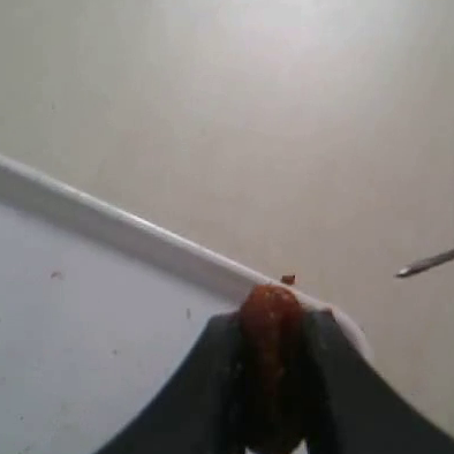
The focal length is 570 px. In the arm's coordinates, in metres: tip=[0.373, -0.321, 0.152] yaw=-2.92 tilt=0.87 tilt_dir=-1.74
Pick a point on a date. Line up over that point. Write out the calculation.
Date: at (272, 356)
Going straight down, the gripper lands at: (269, 354)
Gap right in the picture ≈ -0.004 m
Gap up in the picture ≈ -0.001 m
Picture right, in the arm's axes = (cos(yaw), sin(yaw)) = (cos(-2.92), sin(-2.92)) = (-0.976, -0.220)
Picture up, in the arm's axes = (-sin(yaw), cos(yaw)) = (0.220, -0.976)
Move = gap right * picture right + gap up * picture up = -0.004 * (-0.976, -0.220) + (-0.001) * (0.220, -0.976) = (0.004, 0.002) m
Target = tip + move = (0.373, -0.321) + (0.004, 0.002) = (0.377, -0.319) m
Length of the move = sqrt(0.004^2 + 0.002^2) = 0.004 m
Lined up before moving (within 0.02 m)? 0.004 < 0.02, so yes
